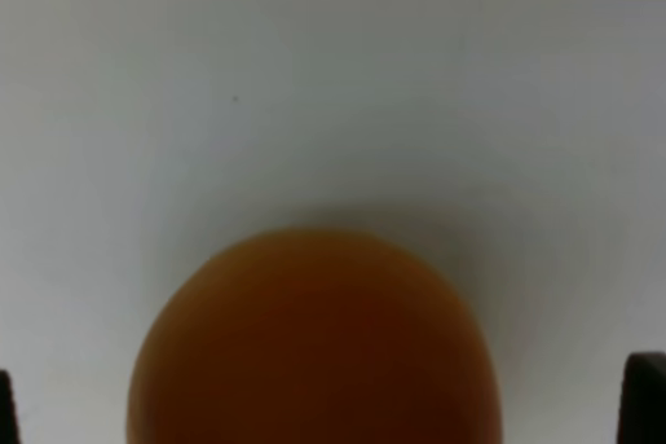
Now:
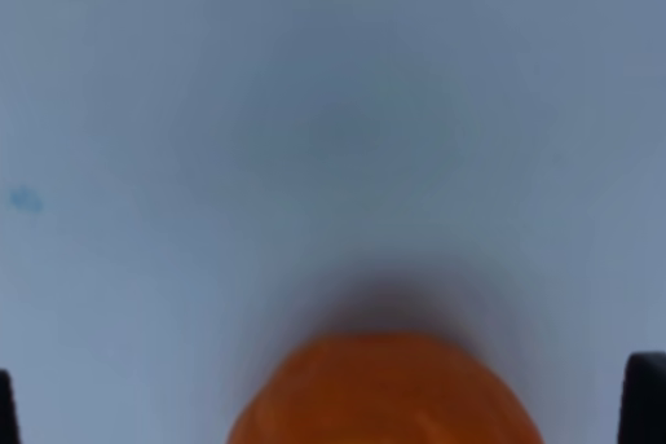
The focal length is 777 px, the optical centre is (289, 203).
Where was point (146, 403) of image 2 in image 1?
out of view
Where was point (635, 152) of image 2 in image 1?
out of view
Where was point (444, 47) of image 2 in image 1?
out of view
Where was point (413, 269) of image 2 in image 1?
out of view
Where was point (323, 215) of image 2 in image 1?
out of view
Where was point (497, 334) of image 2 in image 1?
out of view
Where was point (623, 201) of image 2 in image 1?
out of view
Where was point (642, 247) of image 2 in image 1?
out of view
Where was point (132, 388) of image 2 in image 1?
out of view
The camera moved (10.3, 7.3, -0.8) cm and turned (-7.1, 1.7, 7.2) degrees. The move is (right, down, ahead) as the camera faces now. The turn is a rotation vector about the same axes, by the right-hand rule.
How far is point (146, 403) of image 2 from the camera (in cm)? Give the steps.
Match in image 1: out of view, so can't triangulate
Depth ≈ 20.3 cm
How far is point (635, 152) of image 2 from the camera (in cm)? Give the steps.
Match in image 1: out of view, so can't triangulate
Depth ≈ 18.8 cm
